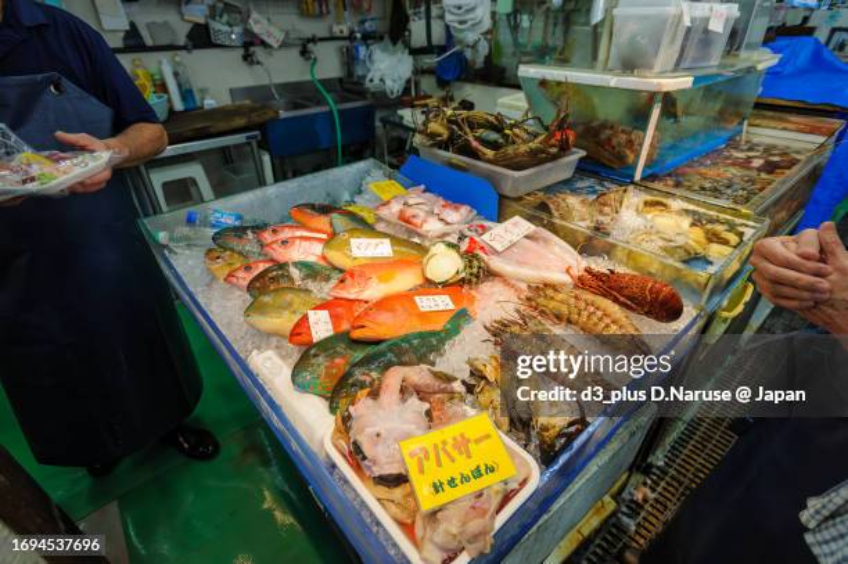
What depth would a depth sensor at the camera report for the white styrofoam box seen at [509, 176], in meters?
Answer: Seen from the camera, the white styrofoam box seen at [509, 176] lies at a depth of 1.31 m.
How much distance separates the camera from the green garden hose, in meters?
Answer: Along the camera's viewing axis, the green garden hose is 2.84 m out.
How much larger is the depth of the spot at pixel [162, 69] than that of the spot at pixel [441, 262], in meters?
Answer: Relative to the camera, the spot at pixel [162, 69] is deeper than the spot at pixel [441, 262] by 1.45 m.
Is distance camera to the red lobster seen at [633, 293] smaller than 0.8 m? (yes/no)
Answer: No.
